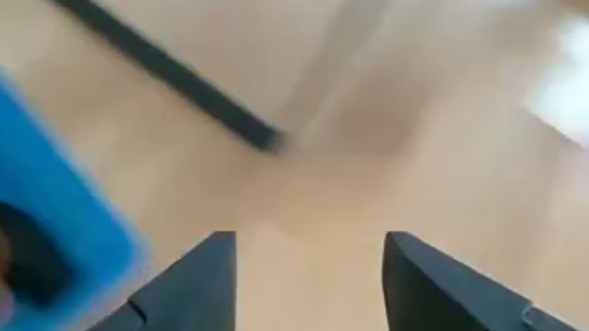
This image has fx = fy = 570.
The z-distance from the camera to the surface at (x=519, y=83) is 38.1 cm.
The surface at (x=547, y=118) sits 37.6 cm from the camera.
From where the picture was taken, the surface at (x=414, y=144) is about 33.3 cm away.
The depth of the surface at (x=510, y=235) is 32.8 cm.
Judging by eye, the surface at (x=367, y=4) is 36.7 cm from the camera.
In camera coordinates, the surface at (x=439, y=151) has a depth of 33.7 cm.
